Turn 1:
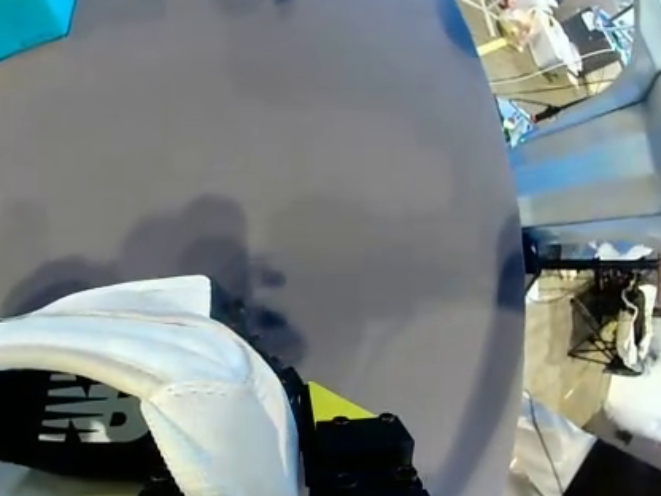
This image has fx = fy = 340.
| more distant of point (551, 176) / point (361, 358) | point (551, 176) |
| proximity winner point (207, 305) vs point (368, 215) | point (207, 305) |
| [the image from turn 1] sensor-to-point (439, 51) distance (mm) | 454 |
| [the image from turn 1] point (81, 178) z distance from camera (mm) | 287 |
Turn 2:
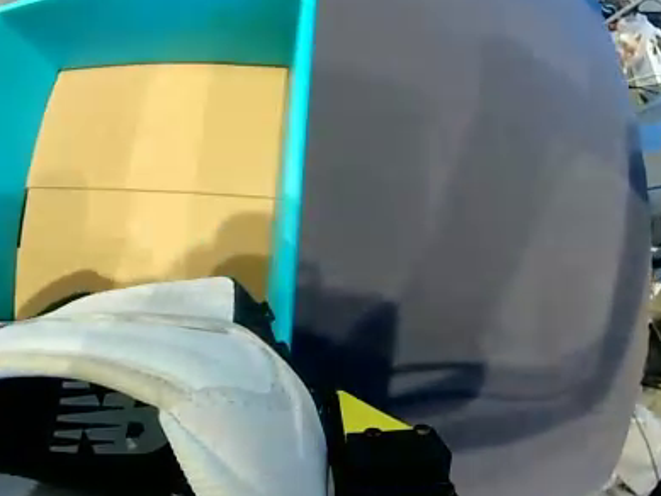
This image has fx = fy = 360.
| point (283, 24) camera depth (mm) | 269 |
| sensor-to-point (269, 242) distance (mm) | 330 |
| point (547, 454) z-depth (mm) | 390 |
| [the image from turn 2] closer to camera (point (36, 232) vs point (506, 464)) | point (36, 232) |
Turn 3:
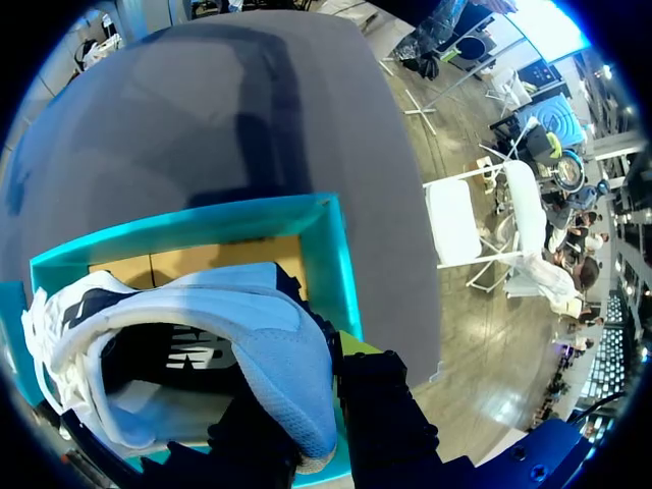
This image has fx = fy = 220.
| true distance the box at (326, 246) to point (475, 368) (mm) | 2286 |
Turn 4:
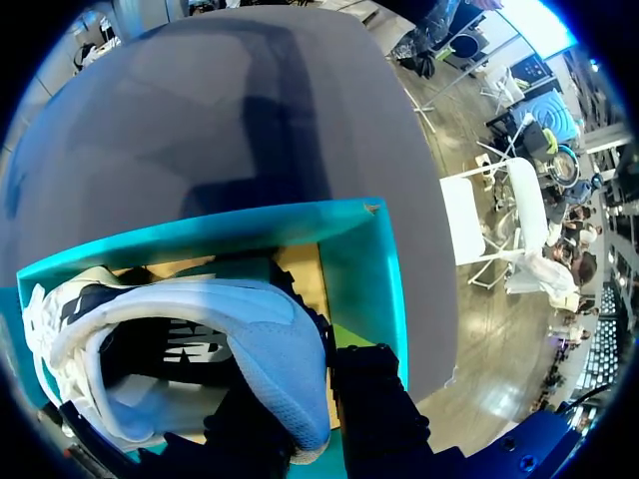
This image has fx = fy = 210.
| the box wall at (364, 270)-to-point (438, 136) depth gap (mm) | 1253 |
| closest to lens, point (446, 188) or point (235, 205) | point (235, 205) |
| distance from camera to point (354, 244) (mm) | 151 |
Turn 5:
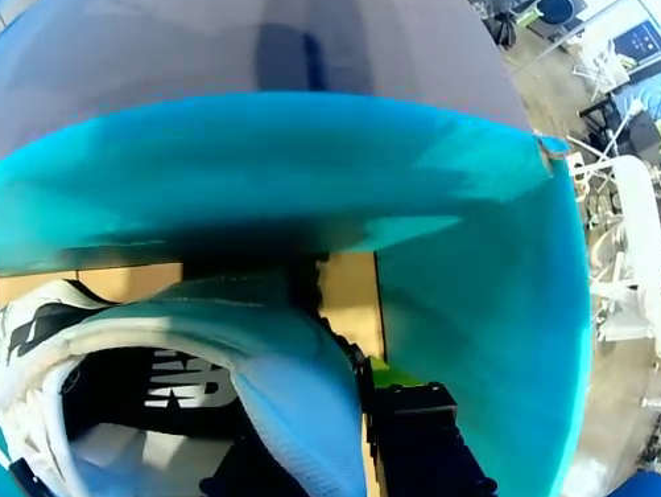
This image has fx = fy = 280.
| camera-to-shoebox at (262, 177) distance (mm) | 58 |
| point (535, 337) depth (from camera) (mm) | 62 |
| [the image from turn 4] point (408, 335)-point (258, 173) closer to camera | point (258, 173) |
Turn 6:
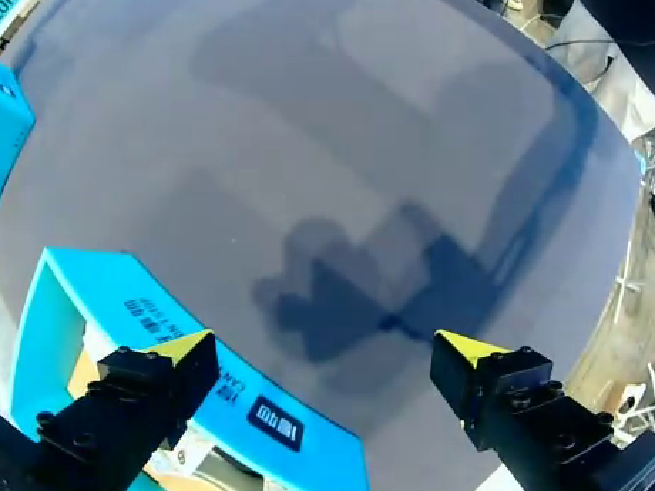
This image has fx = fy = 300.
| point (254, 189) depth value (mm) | 325 |
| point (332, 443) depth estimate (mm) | 266 |
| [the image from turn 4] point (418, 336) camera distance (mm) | 278 |
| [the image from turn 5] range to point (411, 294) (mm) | 137 |
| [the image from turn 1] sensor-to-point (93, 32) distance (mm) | 287 |
